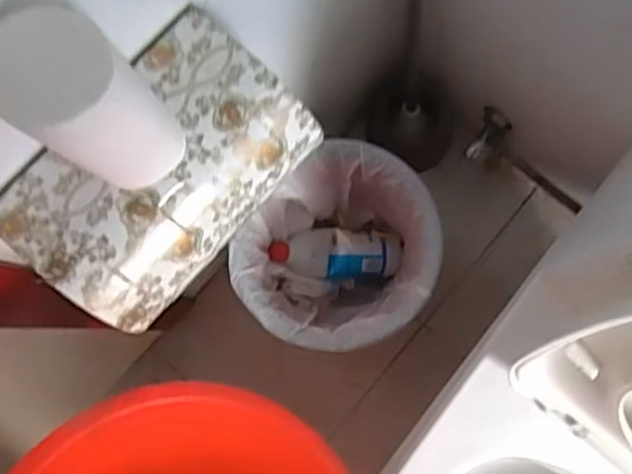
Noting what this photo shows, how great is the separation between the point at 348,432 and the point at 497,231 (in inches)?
15.84

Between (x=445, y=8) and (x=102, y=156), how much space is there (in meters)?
0.795

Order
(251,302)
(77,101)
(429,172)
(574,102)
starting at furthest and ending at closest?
(429,172) → (574,102) → (251,302) → (77,101)

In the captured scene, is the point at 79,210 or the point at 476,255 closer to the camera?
the point at 79,210

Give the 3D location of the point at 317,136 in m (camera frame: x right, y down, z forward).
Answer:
(0.001, -0.077, 0.511)

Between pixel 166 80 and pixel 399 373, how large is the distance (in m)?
0.710

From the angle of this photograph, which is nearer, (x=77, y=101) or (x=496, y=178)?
(x=77, y=101)

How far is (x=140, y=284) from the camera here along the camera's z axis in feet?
1.581

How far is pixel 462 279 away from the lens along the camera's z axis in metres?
1.092

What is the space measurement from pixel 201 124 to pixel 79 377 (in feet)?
2.419

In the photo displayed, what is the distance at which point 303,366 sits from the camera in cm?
107.0

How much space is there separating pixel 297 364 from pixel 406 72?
47.9 centimetres

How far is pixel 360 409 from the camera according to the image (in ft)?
3.440

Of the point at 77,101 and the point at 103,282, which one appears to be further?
the point at 103,282

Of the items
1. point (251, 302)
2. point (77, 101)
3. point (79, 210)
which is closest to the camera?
point (77, 101)

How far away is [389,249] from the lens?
3.421ft

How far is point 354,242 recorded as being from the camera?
3.314 ft

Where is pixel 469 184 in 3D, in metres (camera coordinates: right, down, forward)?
(0.257, -0.087, 1.096)

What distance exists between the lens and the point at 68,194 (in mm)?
470

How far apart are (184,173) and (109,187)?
4.9 centimetres

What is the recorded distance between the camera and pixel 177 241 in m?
0.483

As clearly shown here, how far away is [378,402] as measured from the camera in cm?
105.3

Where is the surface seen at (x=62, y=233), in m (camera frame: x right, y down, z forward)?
(-0.165, -0.003, 0.463)
